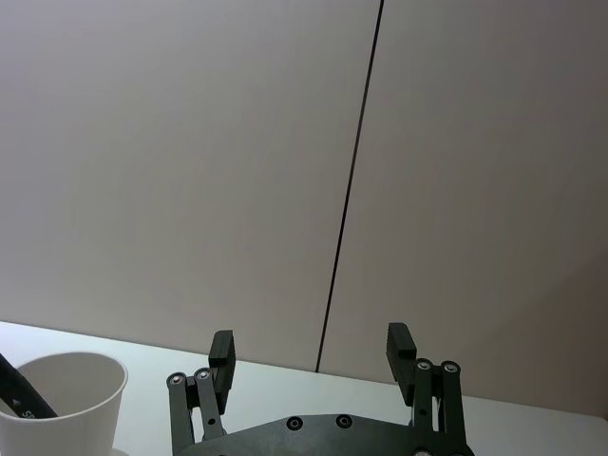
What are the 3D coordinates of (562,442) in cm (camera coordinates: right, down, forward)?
(33.8, 27.7, 48.0)

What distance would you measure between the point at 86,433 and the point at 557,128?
579 mm

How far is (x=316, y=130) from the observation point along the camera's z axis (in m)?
0.481

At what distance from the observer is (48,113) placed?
497 millimetres

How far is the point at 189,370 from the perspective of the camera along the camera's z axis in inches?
19.96

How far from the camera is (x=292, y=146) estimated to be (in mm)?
487

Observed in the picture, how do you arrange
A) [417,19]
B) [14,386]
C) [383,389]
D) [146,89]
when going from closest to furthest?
[14,386] → [417,19] → [146,89] → [383,389]

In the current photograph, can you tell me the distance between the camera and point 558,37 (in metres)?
0.439

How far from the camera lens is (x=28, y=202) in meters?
0.523

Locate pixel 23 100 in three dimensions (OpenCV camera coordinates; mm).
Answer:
(-371, -171, 495)

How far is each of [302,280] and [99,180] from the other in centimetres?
31.2

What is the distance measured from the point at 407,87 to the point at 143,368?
499 mm

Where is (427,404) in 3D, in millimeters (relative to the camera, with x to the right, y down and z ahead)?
(43, 59, 126)

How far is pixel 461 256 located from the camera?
19.69 inches

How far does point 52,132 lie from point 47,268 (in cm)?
19.5

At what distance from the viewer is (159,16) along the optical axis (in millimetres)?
465

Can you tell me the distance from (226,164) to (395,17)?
27.7 centimetres

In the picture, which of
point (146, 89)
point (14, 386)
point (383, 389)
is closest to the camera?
point (14, 386)

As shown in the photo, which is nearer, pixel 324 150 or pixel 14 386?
pixel 14 386

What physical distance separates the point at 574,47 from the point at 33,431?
64.2 cm

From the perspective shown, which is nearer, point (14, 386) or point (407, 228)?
point (14, 386)

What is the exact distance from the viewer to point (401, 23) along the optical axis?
44.9 centimetres

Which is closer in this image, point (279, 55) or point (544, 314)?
point (279, 55)
